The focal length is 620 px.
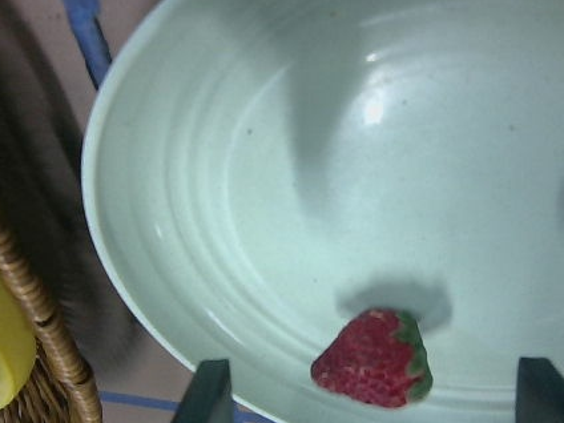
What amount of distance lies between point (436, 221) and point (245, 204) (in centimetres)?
5.3

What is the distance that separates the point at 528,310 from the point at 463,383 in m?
0.045

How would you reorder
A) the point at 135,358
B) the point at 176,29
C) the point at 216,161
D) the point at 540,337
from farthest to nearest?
the point at 135,358 > the point at 540,337 > the point at 216,161 > the point at 176,29

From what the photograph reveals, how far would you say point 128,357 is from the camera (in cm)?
27.3

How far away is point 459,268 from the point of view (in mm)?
175

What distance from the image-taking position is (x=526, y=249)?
164mm

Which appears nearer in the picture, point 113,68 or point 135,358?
point 113,68

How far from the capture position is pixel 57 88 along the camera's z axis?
0.174m

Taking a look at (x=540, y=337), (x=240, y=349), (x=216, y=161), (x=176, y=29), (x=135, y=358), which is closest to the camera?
(x=176, y=29)

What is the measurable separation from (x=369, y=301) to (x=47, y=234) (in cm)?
11.4

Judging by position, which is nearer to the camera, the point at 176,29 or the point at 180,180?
the point at 176,29

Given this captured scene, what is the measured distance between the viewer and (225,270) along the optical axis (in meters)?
0.196

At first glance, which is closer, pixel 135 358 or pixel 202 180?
pixel 202 180

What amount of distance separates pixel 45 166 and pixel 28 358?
0.249 ft

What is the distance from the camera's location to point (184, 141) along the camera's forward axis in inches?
6.24

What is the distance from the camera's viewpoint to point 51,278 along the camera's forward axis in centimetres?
24.0

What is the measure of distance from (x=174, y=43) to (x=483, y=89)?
6.6 centimetres

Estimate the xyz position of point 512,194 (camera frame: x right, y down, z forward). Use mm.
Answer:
(58, -4, 152)

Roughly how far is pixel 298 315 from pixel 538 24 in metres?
0.123

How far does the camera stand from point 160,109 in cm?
14.7

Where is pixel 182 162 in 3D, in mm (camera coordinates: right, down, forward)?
(-26, -13, 165)

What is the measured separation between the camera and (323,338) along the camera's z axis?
0.701 ft

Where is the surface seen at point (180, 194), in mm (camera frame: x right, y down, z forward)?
(-28, -4, 173)
